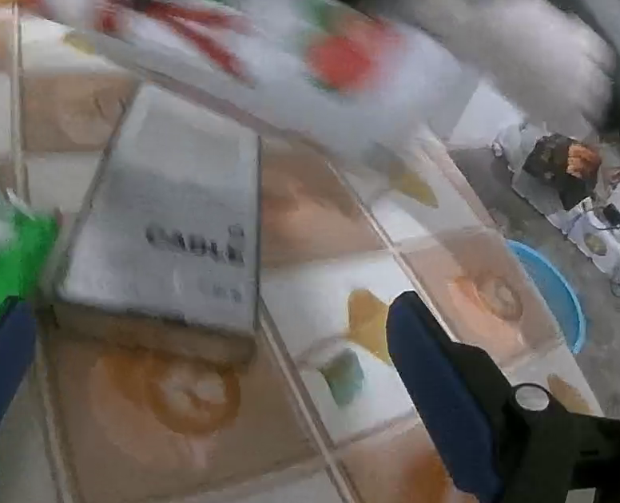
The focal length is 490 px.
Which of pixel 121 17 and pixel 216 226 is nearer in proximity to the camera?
pixel 121 17

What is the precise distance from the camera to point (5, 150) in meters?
0.230

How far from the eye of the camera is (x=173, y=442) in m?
0.170

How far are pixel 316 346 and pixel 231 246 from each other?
62 millimetres

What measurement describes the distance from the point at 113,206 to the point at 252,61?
9.0cm

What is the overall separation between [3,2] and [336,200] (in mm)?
343

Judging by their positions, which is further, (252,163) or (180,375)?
(252,163)

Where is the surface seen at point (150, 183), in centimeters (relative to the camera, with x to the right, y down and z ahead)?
(-7.4, -3.1, 21.8)

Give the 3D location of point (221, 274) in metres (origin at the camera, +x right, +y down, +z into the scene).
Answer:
(-0.036, 0.010, 0.200)

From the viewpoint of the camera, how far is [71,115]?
27.1 centimetres

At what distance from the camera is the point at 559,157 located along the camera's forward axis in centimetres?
132.2

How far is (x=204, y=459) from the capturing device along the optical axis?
170mm

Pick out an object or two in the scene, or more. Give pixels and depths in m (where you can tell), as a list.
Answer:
- bottle (251,47): 0.158 m
- grey box marked CABLE (171,223)
- blue basin (550,295)

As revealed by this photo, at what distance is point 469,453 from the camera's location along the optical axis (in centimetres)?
8.1

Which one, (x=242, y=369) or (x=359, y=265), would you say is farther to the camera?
(x=359, y=265)

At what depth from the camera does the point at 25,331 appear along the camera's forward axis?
10.1cm

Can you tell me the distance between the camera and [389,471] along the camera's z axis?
19.5cm

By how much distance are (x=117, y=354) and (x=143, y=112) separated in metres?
0.135
